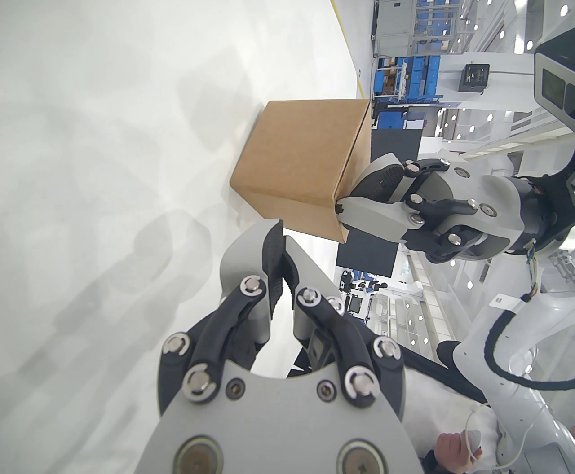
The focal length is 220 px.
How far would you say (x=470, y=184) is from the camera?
0.491 feet

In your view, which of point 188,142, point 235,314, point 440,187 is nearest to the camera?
point 235,314

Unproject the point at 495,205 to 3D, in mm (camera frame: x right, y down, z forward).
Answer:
(149, -24, 140)

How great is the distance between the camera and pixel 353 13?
2.796m

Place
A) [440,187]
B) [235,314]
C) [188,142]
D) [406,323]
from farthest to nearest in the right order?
1. [406,323]
2. [440,187]
3. [188,142]
4. [235,314]

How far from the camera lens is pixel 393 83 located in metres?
5.872

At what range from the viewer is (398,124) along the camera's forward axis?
6309 mm

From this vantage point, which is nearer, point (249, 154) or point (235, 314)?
point (235, 314)

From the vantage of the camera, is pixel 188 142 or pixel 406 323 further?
pixel 406 323

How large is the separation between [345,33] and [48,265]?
12.433 feet

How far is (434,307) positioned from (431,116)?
5.703 meters

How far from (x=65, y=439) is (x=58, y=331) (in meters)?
0.054

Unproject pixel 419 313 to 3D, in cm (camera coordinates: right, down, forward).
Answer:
(398.4, 209.4, 602.3)

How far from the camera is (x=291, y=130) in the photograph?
158 millimetres

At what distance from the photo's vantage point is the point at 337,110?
0.149 meters

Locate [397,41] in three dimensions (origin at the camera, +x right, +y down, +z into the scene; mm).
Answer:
(2636, -4479, 4502)

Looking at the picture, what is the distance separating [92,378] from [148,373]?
0.111 ft

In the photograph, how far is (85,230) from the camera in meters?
0.085

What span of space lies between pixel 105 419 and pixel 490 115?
932.5 cm

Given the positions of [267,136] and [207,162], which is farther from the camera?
[267,136]

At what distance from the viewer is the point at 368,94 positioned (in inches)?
204.09

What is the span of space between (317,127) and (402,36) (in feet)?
21.430

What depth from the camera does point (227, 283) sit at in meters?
0.089
